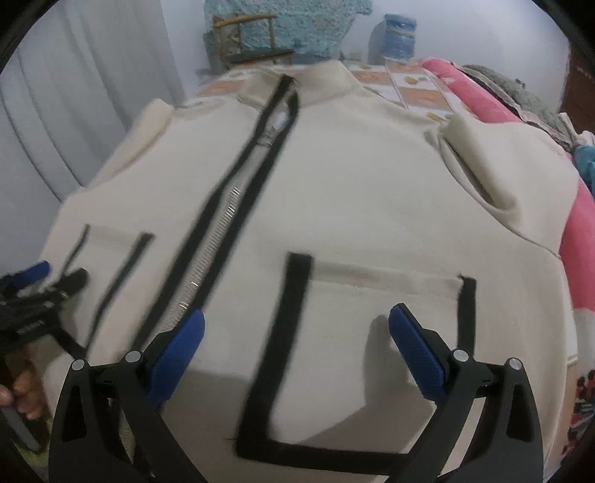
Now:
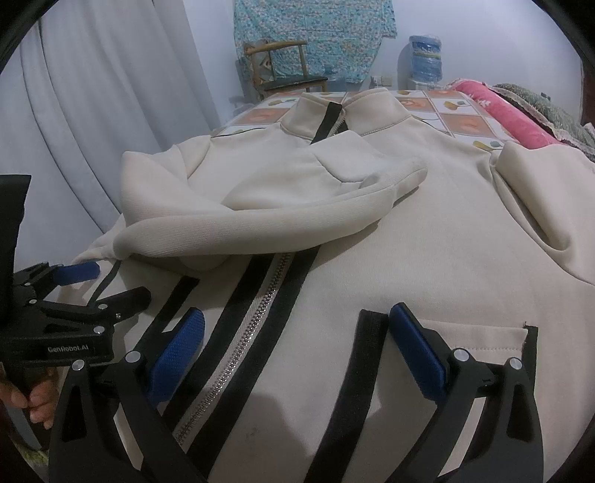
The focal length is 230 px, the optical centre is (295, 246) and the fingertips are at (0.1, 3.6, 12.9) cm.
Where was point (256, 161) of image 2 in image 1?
[210, 130]
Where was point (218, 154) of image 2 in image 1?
[177, 125]
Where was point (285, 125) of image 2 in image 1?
[241, 95]
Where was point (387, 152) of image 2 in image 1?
[333, 120]
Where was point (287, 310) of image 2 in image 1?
[224, 256]
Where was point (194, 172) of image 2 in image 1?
[152, 143]
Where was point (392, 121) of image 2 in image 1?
[342, 91]
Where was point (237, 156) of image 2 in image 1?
[193, 127]
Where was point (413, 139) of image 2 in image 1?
[360, 109]
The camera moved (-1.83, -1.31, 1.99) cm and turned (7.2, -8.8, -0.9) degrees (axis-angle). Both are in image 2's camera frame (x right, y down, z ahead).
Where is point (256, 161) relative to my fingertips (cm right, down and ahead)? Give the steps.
In image 1: (210, 130)
Lens distortion: too large to triangulate
Depth ≈ 25.4 cm
Right of the camera ≈ -4.6 cm
Down from the camera ≈ -10.0 cm
Offset = (right, down, depth) - fingertips = (-4.6, -10.0, 25.4) - (0.1, 3.6, 12.9) = (-4.7, -13.6, 12.5) cm
Between the fingers? no
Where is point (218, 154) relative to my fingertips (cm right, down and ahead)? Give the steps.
In image 1: (177, 125)
Lens distortion: too large to triangulate
Depth ≈ 29.1 cm
Right of the camera ≈ -10.7 cm
Down from the camera ≈ -12.8 cm
Offset = (right, down, depth) - fingertips = (-10.7, -12.8, 29.1) - (0.1, 3.6, 12.9) = (-10.8, -16.4, 16.2) cm
Between the fingers? no
